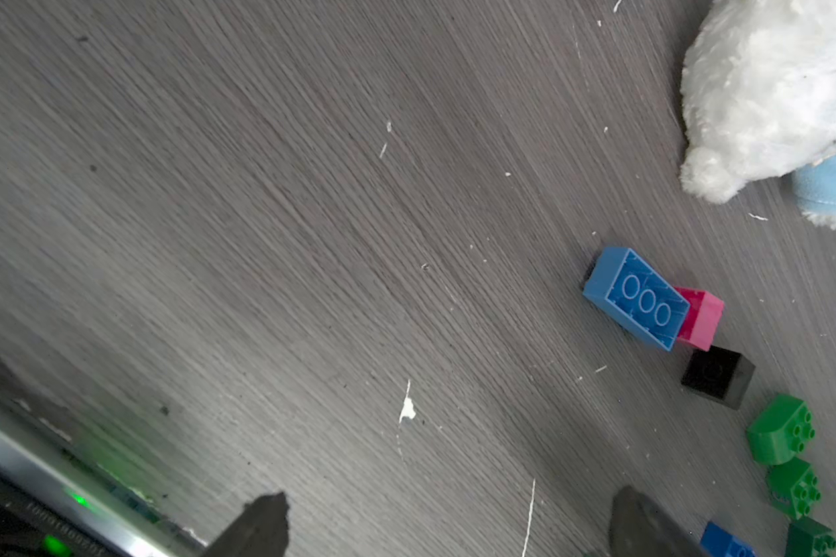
Question: So, the black brick at (x=715, y=375) or the pink brick at (x=702, y=317), which would you say is farther from the gripper's fingertips?
Answer: black brick

Question: From the camera's view, is the long blue brick at (x=635, y=300) to the left of my hand?
Answer: no

